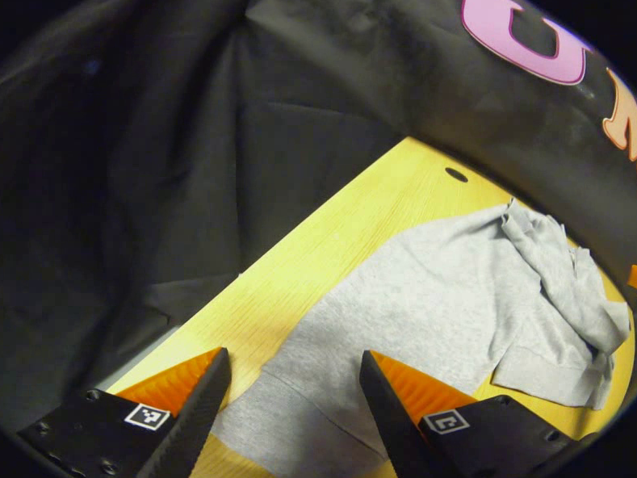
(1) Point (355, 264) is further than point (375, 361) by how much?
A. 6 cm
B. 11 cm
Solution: B
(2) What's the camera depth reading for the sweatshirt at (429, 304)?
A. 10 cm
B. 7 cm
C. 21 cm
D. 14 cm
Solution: C
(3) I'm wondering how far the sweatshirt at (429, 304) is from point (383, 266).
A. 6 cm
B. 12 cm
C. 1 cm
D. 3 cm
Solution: A
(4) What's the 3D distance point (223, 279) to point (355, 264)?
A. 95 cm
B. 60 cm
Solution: B
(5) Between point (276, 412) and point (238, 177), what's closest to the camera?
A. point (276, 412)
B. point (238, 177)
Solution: A
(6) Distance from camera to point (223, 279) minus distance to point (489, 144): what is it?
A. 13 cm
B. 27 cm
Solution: B
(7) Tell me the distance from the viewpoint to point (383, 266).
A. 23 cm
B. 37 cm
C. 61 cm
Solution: A
